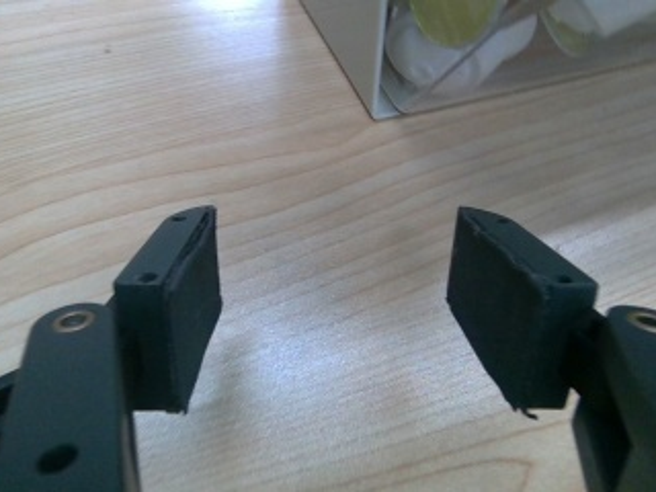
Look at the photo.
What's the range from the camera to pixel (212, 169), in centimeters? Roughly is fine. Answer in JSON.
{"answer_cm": 16}
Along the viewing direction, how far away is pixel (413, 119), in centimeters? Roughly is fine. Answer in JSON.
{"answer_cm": 19}
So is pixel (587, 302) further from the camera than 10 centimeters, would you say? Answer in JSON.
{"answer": false}
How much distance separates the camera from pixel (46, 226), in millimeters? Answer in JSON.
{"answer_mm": 146}
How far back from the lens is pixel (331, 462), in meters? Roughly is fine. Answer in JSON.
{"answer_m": 0.12}
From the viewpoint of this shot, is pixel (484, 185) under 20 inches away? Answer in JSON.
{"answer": true}
